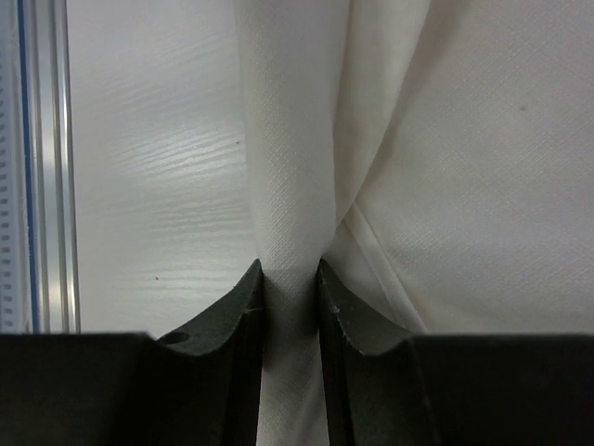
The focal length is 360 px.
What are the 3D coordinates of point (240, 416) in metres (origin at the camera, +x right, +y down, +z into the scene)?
(-0.012, 0.043, 0.081)

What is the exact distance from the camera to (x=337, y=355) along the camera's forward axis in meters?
0.081

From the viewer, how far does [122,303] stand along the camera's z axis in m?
0.233

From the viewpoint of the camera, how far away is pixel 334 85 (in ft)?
0.460

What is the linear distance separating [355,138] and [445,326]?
0.077 meters

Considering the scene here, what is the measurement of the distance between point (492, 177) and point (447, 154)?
1.6 centimetres

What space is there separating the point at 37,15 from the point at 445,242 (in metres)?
0.344

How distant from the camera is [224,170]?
18.3 cm

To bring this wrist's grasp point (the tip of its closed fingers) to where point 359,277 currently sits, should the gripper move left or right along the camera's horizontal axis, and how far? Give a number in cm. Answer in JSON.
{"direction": "right", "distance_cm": 2.7}

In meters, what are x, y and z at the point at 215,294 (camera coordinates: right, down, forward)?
(-0.041, 0.036, 0.187)

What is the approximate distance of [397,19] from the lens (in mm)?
133

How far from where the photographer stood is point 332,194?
0.137 meters

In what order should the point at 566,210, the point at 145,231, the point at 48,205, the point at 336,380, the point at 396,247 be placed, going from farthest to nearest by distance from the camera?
the point at 48,205
the point at 145,231
the point at 396,247
the point at 566,210
the point at 336,380

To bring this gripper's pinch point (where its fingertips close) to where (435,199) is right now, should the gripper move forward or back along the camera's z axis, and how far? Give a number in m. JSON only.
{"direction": "back", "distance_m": 0.022}

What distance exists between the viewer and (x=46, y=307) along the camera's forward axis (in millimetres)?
286

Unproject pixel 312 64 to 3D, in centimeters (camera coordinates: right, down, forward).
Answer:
(0.6, -5.6, 12.8)

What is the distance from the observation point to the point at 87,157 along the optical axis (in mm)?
254

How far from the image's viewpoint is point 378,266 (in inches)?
5.48

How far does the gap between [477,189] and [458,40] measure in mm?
51

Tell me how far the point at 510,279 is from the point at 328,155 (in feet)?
0.241

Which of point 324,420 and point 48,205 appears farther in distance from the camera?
point 48,205

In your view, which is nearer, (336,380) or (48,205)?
(336,380)

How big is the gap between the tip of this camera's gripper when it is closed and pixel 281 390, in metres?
0.044

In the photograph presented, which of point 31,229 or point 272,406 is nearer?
point 272,406

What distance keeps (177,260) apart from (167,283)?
0.017m

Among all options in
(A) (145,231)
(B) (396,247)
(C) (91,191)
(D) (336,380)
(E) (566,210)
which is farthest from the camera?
(C) (91,191)

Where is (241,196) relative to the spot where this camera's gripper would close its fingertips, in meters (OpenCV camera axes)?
(-0.024, -0.034, 0.028)
